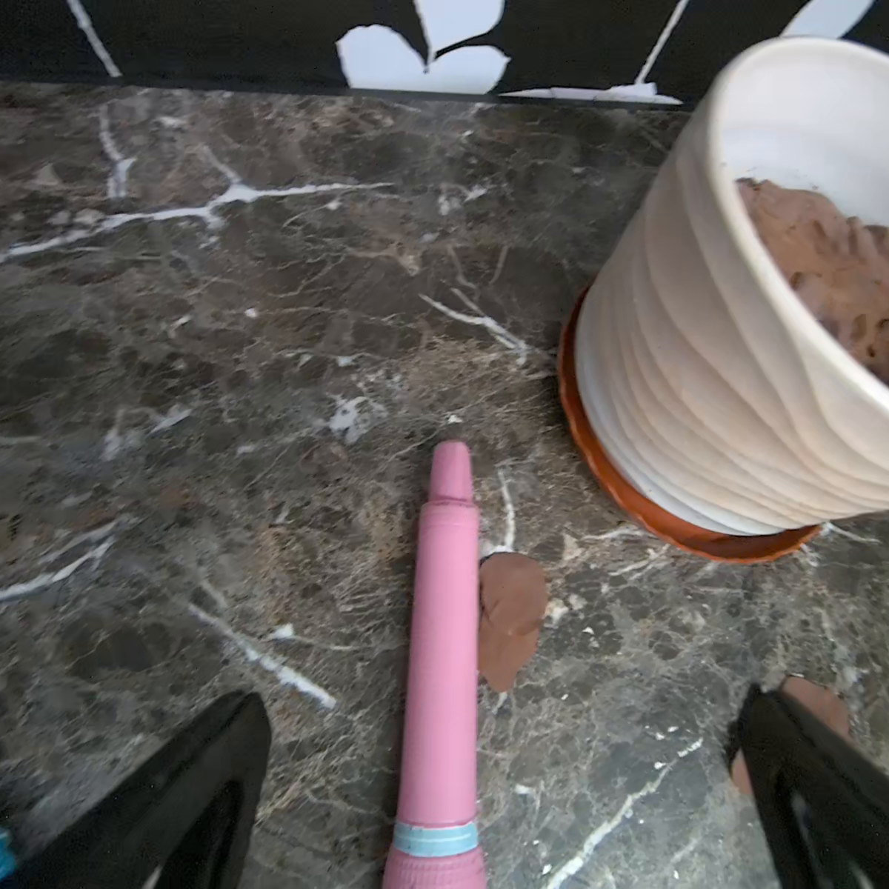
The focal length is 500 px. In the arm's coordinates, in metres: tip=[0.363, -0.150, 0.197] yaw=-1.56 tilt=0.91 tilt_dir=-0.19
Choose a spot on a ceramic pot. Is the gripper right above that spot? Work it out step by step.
Ceramic pot: at (745, 424)
Going straight down, the gripper lands at: (421, 685)
Gap right in the picture ≈ 0.116 m
Gap up in the picture ≈ 0.092 m
Picture right, in the arm's axes = (cos(yaw), sin(yaw)) = (cos(-1.56), sin(-1.56)) = (0.011, -1.000)
Picture up, in the arm's axes = (-sin(yaw), cos(yaw)) = (1.000, 0.011)
Move = gap right × picture right + gap up × picture up = 0.116 × (0.011, -1.000) + 0.092 × (1.000, 0.011) = (0.093, -0.115) m
New position = tip + move = (0.363, -0.150) + (0.093, -0.115) = (0.456, -0.265) m
Length of the move = √(0.093² + (-0.115)²) = 0.148 m
Lined up (within 0.02 m)? 0.148 ≥ 0.02, so no
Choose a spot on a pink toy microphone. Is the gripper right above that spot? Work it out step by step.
Pink toy microphone: at (434, 856)
Going straight down, the gripper lands at: (421, 685)
Gap right in the picture ≈ 0.008 m
Gap up in the picture ≈ -0.058 m
Picture right, in the arm's axes = (cos(yaw), sin(yaw)) = (cos(-1.56), sin(-1.56)) = (0.011, -1.000)
Picture up, in the arm's axes = (-sin(yaw), cos(yaw)) = (1.000, 0.011)
Move = gap right × picture right + gap up × picture up = 0.008 × (0.011, -1.000) + (-0.058) × (1.000, 0.011) = (-0.058, -0.009) m
New position = tip + move = (0.363, -0.150) + (-0.058, -0.009) = (0.305, -0.159) m
Length of the move = √((-0.058)² + (-0.009)²) = 0.059 m
Lined up (within 0.02 m)? 0.059 ≥ 0.02, so no
